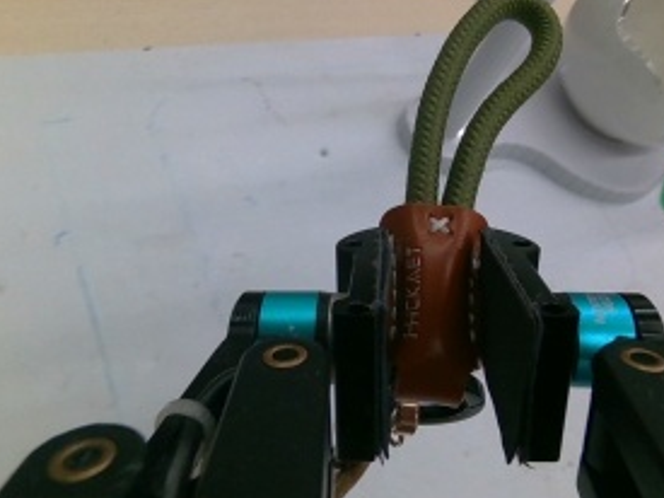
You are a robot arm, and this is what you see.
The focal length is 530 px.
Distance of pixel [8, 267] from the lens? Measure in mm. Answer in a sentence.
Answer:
Pixel [8, 267] has a depth from the camera of 250 mm.
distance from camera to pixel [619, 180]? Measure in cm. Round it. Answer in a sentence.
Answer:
From the viewpoint of this photo, pixel [619, 180] is 37 cm away.
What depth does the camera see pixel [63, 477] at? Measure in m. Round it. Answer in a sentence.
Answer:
Along the camera's viewing axis, pixel [63, 477] is 0.05 m out.
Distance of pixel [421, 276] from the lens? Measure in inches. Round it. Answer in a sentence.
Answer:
Pixel [421, 276] appears at a camera distance of 4 in.
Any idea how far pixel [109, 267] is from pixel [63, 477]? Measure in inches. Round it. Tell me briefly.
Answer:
Straight-line distance, pixel [109, 267] to pixel [63, 477]: 9 in.
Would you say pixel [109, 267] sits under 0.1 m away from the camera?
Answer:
no
